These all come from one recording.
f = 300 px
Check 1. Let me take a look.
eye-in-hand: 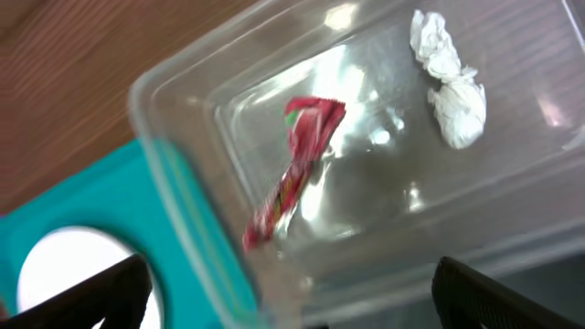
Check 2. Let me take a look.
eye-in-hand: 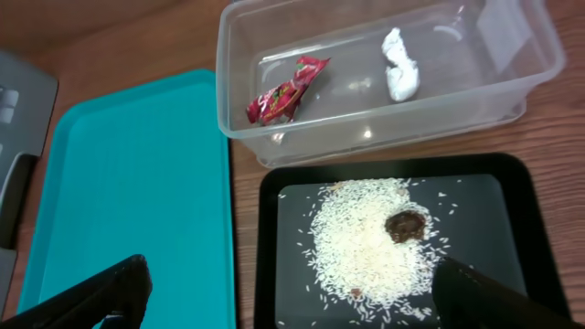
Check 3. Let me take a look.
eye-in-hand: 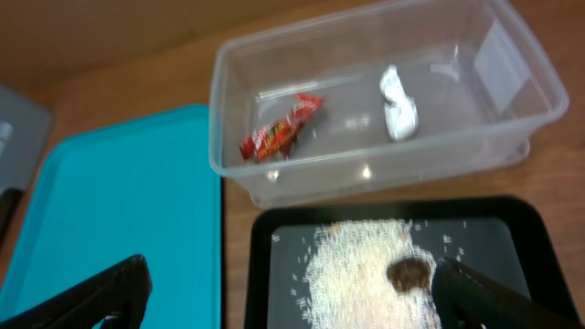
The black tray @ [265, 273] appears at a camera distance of 32.6 cm.
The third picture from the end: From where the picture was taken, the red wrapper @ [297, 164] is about 23.7 cm away.
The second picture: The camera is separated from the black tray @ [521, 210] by 29.0 cm.
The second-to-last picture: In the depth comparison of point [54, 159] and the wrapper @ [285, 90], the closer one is the wrapper @ [285, 90].
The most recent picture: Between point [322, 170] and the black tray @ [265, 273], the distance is 13.2 cm.
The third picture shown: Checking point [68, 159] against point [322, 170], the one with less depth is point [322, 170].
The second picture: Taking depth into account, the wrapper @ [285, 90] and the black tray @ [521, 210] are 28.1 cm apart.
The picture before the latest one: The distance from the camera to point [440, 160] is 32.0 cm.
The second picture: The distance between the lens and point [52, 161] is 46.4 cm.
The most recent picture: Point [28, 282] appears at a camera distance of 39.5 cm.
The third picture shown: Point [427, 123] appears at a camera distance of 36.5 cm.
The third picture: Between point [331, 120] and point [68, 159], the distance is 43.3 cm.
